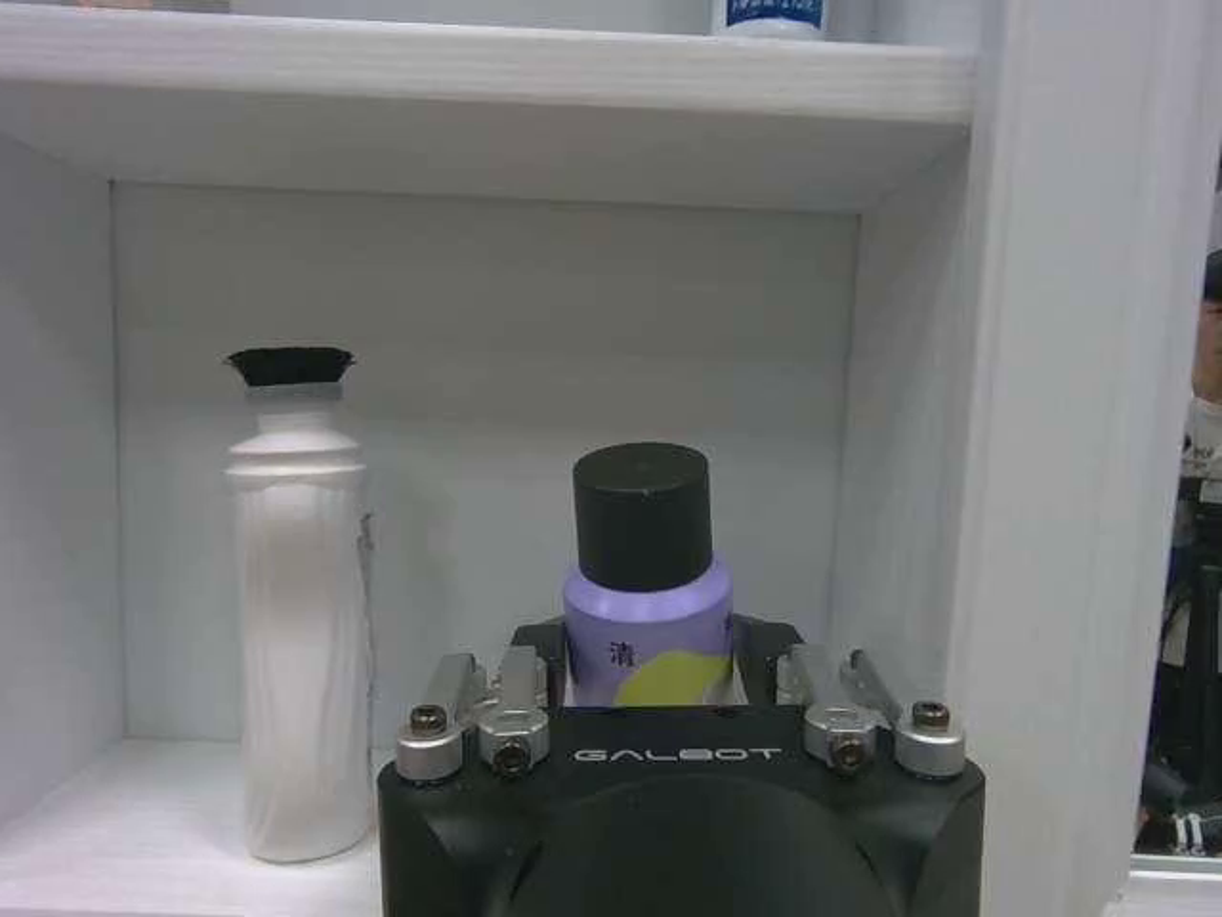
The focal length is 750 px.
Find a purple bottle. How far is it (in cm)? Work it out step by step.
Pixel: (646, 591)
Edges: (571, 575), (728, 575)
Size in the image = 728 - 571 = 157 px
Physical size: about 4.3 cm
Depth = focal length * physical size / size in the image = 750 * 4.3 / 157 = 20.5 cm
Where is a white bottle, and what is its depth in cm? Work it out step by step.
Pixel: (294, 476)
Edges: (289, 348), (315, 857)
Size in the image = sqrt((315 - 289)^2 + (857 - 348)^2) = 510 px
Physical size: about 14.2 cm
Depth = focal length * physical size / size in the image = 750 * 14.2 / 510 = 20.9 cm
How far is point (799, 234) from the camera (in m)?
0.257
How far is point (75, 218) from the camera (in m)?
0.237
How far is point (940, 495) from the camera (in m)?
0.180
